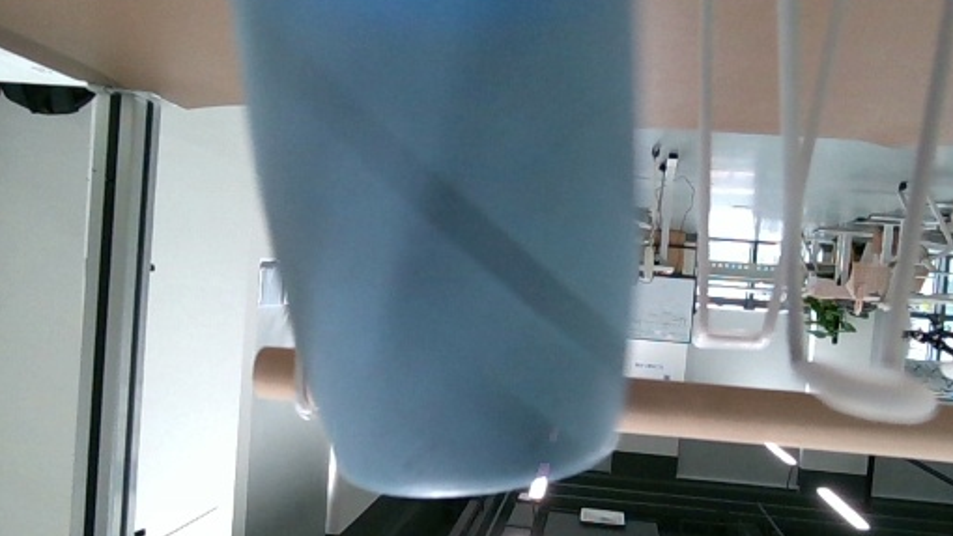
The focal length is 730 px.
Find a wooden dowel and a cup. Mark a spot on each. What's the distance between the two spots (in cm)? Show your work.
Wooden dowel: at (804, 408), depth ≈ 17.1 cm
Cup: at (440, 169), depth ≈ 11.2 cm
Gap across the image ≈ 9.2 cm
Depth gap = 17.1 - 11.2 = 5.9 cm
Total distance = √(gap across the image² + depth gap²) = √(9.2² + 5.9²) = 10.9 cm
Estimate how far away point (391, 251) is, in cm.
11.6
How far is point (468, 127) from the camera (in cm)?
11.1
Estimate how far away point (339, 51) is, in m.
0.111
